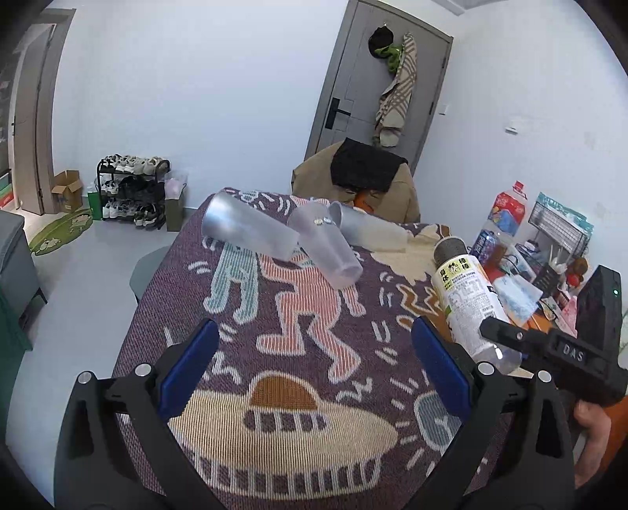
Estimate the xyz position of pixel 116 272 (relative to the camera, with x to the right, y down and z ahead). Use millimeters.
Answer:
(-1252, 134, 1145)

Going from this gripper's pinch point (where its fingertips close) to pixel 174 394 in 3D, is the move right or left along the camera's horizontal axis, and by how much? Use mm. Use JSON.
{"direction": "left", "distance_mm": 48}

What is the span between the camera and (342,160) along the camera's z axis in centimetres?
102.4

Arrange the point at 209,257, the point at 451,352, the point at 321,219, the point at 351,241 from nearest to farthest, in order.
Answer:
the point at 451,352, the point at 209,257, the point at 321,219, the point at 351,241

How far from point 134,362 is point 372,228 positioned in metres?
0.48

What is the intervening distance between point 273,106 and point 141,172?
1.05 metres

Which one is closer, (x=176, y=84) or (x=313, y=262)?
(x=313, y=262)

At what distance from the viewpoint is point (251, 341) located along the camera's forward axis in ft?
0.85

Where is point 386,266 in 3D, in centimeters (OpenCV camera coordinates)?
(14.8, 2.9, 47.7)

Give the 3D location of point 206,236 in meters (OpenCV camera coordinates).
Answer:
(-0.186, -0.026, 0.388)

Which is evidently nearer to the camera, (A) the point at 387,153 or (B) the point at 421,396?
(B) the point at 421,396

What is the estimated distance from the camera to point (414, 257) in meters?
0.53

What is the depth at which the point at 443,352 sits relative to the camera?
80mm

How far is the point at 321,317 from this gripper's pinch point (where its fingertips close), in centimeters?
19.8

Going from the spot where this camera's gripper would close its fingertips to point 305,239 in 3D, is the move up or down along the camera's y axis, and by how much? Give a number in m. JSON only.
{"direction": "up", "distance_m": 0.055}

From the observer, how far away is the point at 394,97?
133.9 cm

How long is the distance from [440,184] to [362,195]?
814mm

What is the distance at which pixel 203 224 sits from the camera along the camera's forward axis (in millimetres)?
348

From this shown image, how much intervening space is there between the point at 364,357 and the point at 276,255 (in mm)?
211

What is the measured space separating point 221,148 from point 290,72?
73.1cm

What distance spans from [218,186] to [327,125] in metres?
0.93

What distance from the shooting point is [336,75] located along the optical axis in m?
1.34

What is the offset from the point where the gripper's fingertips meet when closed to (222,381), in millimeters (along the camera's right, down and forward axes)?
(-92, 96, 75)

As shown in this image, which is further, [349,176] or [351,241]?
[349,176]

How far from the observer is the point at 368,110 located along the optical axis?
150.3 centimetres

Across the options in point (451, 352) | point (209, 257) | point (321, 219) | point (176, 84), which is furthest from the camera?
point (176, 84)

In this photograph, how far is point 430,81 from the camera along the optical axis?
1367mm
